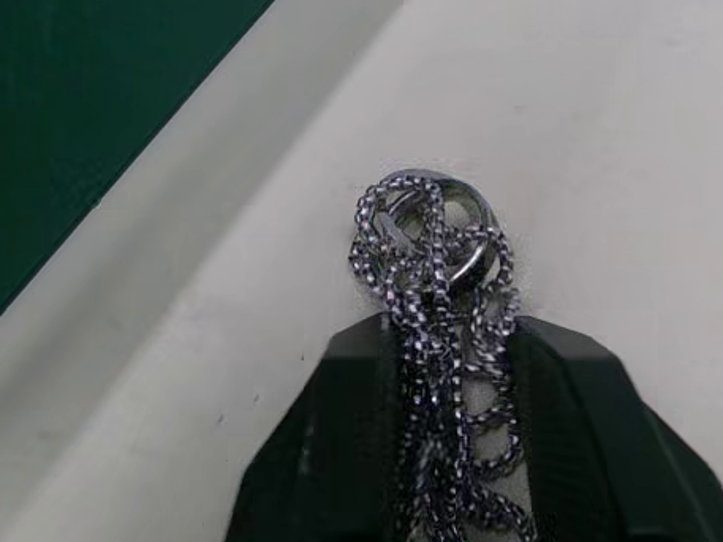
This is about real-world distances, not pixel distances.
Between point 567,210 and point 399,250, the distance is three centimetres.
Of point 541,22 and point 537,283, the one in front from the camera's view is point 537,283.
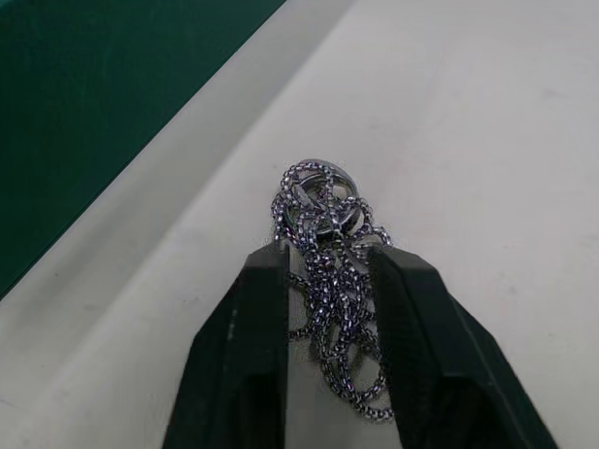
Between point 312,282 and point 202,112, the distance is eight centimetres.
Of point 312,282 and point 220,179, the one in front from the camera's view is point 312,282.
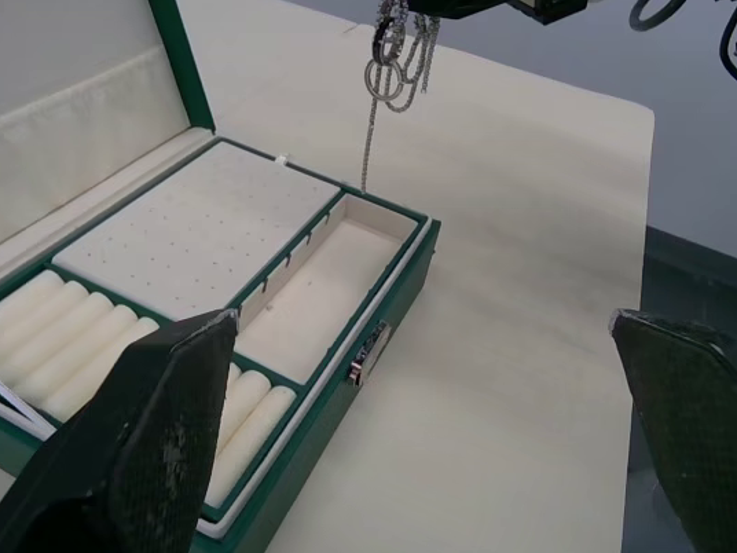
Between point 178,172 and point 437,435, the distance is twenty-two centimetres.
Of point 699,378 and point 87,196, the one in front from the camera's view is point 699,378.
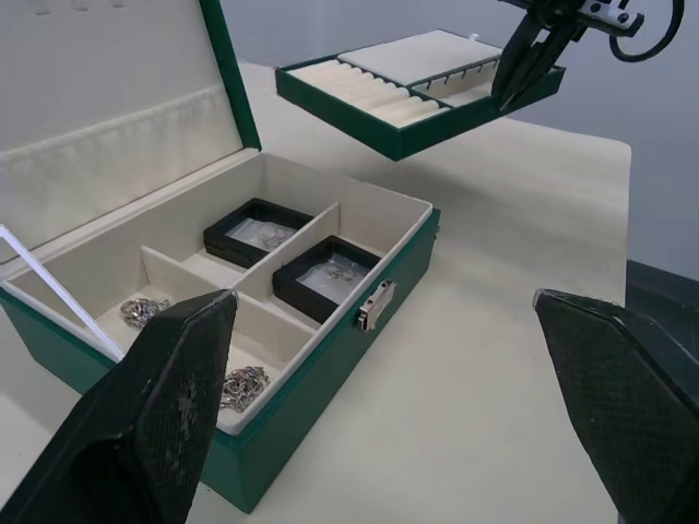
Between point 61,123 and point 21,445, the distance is eighteen centimetres.
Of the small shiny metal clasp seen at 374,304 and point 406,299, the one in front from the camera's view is the small shiny metal clasp seen at 374,304.
